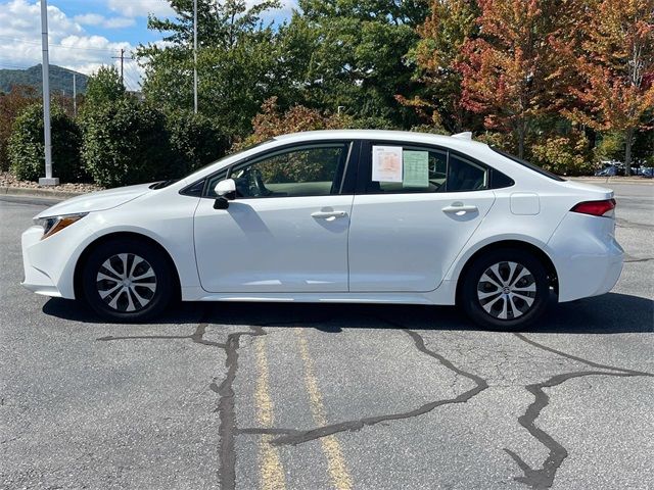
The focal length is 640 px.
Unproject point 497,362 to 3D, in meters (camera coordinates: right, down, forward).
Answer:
(1.21, 0.84, 4.53)

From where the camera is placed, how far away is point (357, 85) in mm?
29188

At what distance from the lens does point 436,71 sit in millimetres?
24891

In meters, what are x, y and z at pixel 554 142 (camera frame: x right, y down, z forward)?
(8.17, -3.69, 22.94)

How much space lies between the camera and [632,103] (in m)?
21.5

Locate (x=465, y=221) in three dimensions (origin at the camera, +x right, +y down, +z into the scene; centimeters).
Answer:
(110, -19, 505)

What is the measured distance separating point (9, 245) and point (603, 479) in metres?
7.99

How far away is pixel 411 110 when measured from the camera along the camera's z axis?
28.4 m

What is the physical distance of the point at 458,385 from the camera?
411 centimetres

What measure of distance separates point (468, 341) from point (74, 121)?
14.4 meters

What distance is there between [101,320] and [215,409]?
2.01 m

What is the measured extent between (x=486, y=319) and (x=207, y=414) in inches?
99.7

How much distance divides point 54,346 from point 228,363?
1358mm

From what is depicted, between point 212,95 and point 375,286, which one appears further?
point 212,95

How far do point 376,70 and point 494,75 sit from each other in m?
7.01

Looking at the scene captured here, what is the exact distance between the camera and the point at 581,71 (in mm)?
21812

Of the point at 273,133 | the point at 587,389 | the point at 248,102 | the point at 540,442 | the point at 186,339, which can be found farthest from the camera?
the point at 248,102

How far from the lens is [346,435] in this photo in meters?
3.40

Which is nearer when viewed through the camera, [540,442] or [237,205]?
[540,442]

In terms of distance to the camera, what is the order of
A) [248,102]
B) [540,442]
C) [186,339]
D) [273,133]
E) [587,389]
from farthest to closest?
[248,102], [273,133], [186,339], [587,389], [540,442]

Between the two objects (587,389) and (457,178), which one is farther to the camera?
(457,178)

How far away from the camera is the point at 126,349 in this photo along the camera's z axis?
464 cm

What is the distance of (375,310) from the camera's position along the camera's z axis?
577 centimetres
